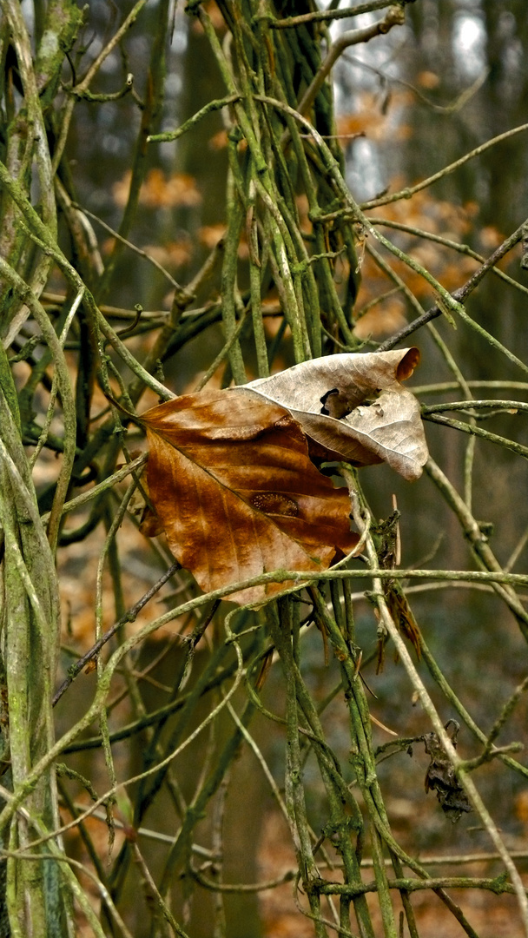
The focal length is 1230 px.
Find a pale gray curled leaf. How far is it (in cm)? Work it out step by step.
Location: (354, 408)
Opposite edges: (251, 382), (424, 434)
Apparent size = sqrt((424 - 251)**2 + (434 - 382)**2) = 181 px
Real size ~ 5.2 cm
Depth = focal length * real size / apparent size = 1230 * 5.2 / 181 = 35.3 cm
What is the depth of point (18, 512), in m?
0.341
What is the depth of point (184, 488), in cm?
36.6
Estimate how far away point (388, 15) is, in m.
0.404
